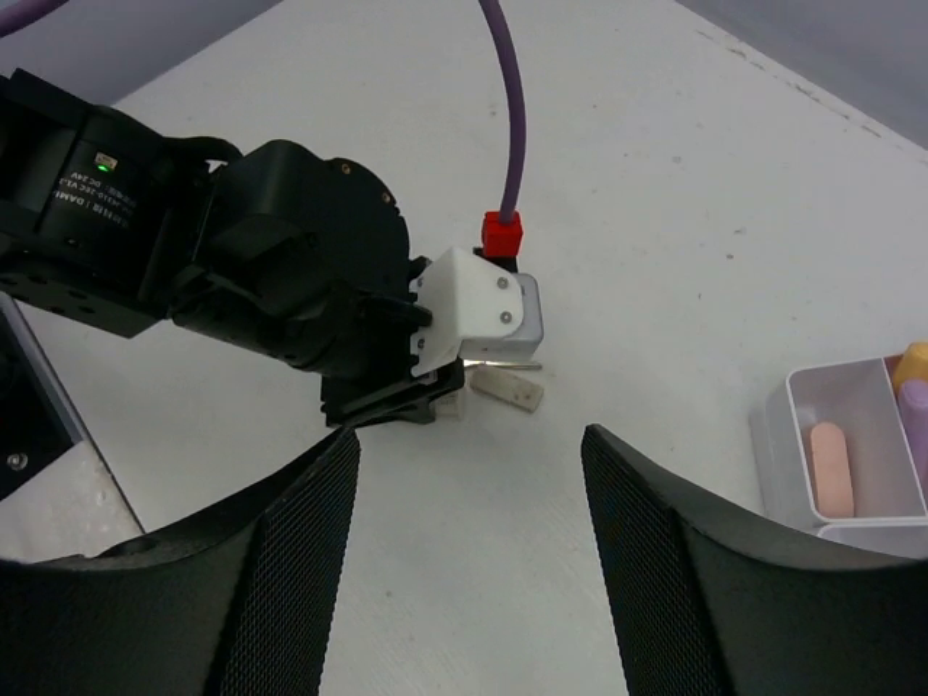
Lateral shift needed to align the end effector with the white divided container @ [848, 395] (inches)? 9.1 in to the right.
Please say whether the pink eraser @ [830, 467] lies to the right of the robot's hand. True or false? True.
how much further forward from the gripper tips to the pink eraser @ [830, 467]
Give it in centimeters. About 8.6 cm.
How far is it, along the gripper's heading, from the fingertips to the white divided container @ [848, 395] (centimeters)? About 12.3 cm.
